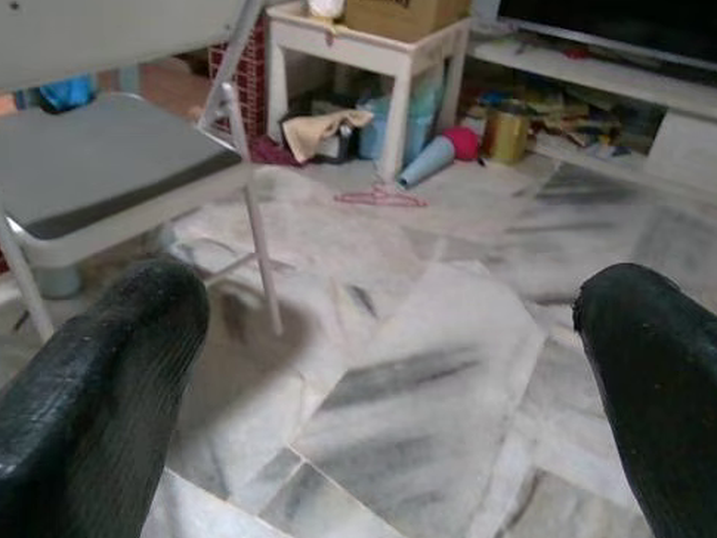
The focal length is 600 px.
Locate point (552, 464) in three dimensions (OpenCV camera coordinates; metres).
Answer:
(0.322, 0.327, 1.011)

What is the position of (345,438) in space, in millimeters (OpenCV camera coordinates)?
(-23, 285, 1016)

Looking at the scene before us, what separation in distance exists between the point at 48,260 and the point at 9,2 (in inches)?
12.86

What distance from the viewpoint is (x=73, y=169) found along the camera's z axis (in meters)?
0.880

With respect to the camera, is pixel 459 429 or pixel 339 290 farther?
pixel 339 290

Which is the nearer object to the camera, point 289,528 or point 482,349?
point 289,528

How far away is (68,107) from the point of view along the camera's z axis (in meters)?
1.018

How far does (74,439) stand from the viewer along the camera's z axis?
6.0cm

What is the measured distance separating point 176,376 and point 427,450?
0.977 meters

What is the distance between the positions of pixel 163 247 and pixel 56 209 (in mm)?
608

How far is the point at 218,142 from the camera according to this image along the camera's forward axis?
100.3 cm

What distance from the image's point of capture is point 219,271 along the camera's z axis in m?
1.272

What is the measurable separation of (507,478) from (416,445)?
0.155m

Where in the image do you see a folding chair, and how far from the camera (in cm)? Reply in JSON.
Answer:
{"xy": [98, 144], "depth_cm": 94.7}

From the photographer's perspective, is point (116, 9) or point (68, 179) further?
point (68, 179)

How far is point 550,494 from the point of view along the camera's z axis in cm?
96.7

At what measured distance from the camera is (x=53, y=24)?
24.74 inches

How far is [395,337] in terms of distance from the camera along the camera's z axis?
1.226 meters
